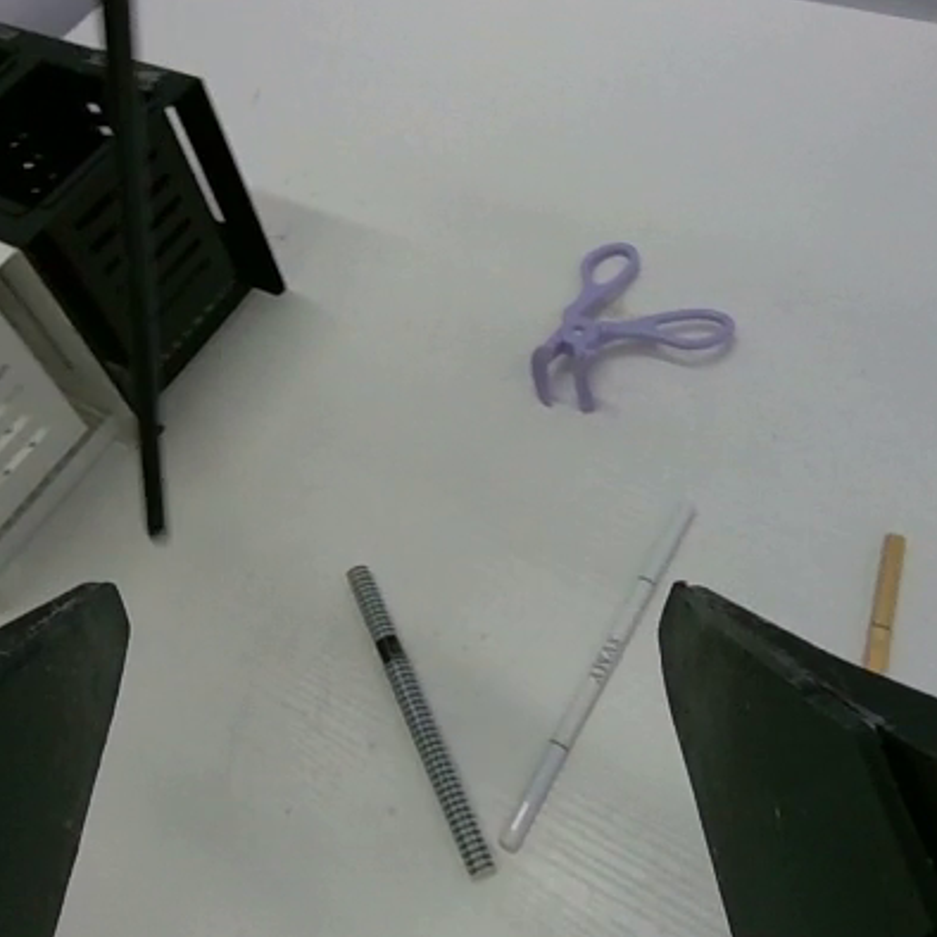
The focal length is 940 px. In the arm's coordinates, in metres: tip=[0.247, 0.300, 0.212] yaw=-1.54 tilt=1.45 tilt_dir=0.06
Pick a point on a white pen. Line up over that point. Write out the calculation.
White pen: pixel (657, 562)
Spot straight below the gripper: (516, 868)
Error right in the picture ≈ 0.062 m
Error up in the picture ≈ 0.110 m
Picture right, in the arm's axes = (cos(yaw), sin(yaw)) = (cos(-1.54), sin(-1.54)) = (0.031, -1.000)
Picture up, in the arm's axes = (-sin(yaw), cos(yaw)) = (1.000, 0.031)
Move = error right * picture right + error up * picture up = 0.062 * (0.031, -1.000) + 0.110 * (1.000, 0.031) = (0.112, -0.059) m
Goal = tip + move = (0.247, 0.300) + (0.112, -0.059) = (0.359, 0.241) m
Distance to move = sqrt(0.112^2 + (-0.059)^2) = 0.127 m
Already lined up (within 0.02 m)? 0.127 >= 0.02, so no
